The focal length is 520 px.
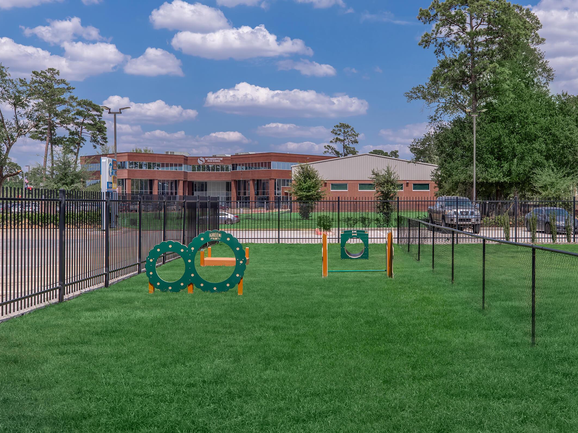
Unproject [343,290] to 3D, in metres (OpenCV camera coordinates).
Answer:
(1.17, 1.58, 11.12)

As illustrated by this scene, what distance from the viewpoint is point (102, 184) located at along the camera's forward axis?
103ft

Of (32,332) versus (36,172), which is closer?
(32,332)

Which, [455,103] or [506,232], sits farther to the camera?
[455,103]

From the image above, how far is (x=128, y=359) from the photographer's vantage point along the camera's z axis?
21.0 ft

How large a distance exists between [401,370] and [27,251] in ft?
21.3

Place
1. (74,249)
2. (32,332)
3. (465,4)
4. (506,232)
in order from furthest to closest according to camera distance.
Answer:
(465,4) > (506,232) > (74,249) > (32,332)

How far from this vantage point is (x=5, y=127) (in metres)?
52.2

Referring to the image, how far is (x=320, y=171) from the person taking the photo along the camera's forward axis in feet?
219

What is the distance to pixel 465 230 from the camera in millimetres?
28007

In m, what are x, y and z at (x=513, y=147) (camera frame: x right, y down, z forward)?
(17.50, -5.40, 40.29)

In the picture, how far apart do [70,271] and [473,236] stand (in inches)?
307

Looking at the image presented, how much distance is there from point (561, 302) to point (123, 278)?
32.5ft

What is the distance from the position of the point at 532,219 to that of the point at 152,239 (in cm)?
1713

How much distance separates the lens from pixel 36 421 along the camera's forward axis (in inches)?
186

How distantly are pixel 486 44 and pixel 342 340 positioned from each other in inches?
1746

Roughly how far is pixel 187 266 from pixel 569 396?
7549 millimetres

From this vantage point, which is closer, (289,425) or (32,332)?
(289,425)

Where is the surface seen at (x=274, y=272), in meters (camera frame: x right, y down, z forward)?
(-0.39, 1.53, 14.35)

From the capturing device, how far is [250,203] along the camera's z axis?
102 ft

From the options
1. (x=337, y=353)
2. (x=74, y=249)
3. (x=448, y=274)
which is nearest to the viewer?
(x=337, y=353)

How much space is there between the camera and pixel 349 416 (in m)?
4.70

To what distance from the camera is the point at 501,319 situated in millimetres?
8234
